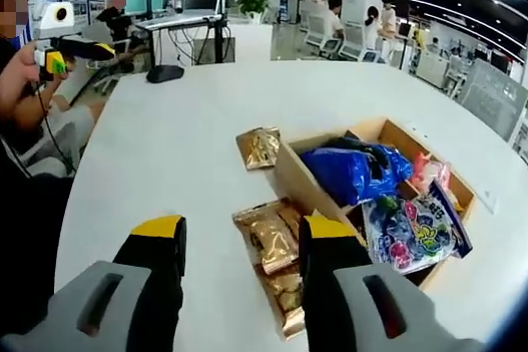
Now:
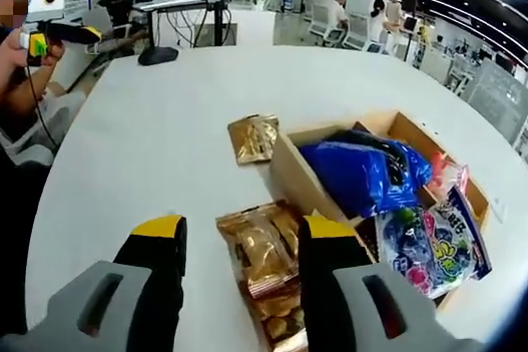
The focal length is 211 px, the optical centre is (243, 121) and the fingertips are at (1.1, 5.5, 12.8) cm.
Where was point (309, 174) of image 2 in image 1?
[308, 176]
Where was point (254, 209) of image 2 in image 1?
[263, 205]
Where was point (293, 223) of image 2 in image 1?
[296, 214]
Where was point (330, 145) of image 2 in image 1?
[324, 151]
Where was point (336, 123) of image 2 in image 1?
[329, 132]
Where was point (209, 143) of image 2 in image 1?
[220, 153]
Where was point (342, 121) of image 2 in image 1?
[334, 130]
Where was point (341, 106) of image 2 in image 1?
[335, 116]
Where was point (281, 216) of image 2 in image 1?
[286, 209]
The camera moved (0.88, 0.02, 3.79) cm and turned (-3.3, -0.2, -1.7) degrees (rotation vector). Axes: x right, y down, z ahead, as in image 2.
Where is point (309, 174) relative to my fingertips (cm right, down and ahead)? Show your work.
Match in image 1: (308, 176)
Lens distortion: small
Corrected for the turn = (308, 176) rotated by (3.3, 0.2, 1.7) degrees = (306, 165)
Disparity in y = 165 - 174 = -9 px, too small to triangulate
Estimated depth: about 14.5 cm
Right of the camera: about 4.8 cm
Down from the camera: about 3.9 cm
From the fingertips = (right, down, depth) - fingertips = (4.8, 3.9, 14.5) - (1.1, 5.5, 12.8) = (3.7, -1.6, 1.7) cm
Between the fingers? no
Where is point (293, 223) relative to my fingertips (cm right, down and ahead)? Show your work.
Match in image 1: (296, 214)
Lens distortion: large, but it has little effect on this depth
Corrected for the turn = (296, 214) rotated by (3.3, 0.2, 1.7) degrees = (293, 201)
Disparity in y = 201 - 223 = -22 px
Pixels from centre = 201 - 121 = 80 px
Depth = (focal length * move down - pixels from centre * move ahead) / disparity = (211 * 0.02 - 80 * 3.79) / (-22) = (4.22 - 303.2) / (-22) = -298.98 / (-22) = 13.6 cm
Right of the camera: about 3.6 cm
Down from the camera: about 7.3 cm
From the fingertips = (right, down, depth) - fingertips = (3.6, 7.3, 13.6) - (1.1, 5.5, 12.8) = (2.5, 1.8, 0.8) cm
Between the fingers? maybe
